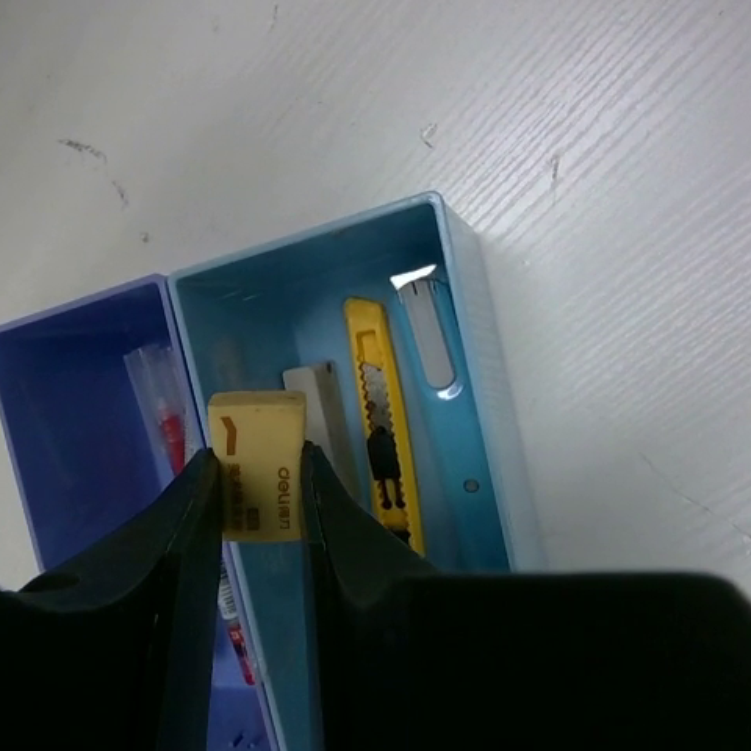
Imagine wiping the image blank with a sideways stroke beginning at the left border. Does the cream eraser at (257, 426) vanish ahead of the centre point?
Yes

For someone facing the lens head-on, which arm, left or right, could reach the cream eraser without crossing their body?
Right

